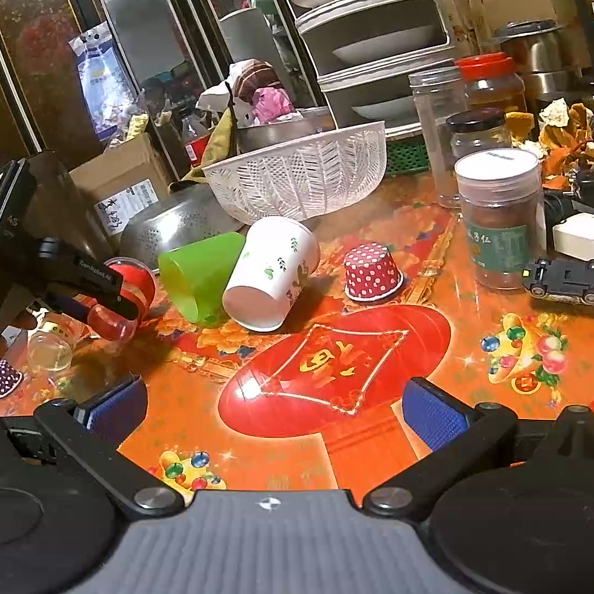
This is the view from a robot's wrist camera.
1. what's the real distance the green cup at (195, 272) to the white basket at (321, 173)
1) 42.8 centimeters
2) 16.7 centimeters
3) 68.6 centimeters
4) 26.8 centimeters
2) 16.7 centimeters
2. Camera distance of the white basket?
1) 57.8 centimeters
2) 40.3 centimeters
2) 40.3 centimeters
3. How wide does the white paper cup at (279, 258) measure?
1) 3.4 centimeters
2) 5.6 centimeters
2) 5.6 centimeters
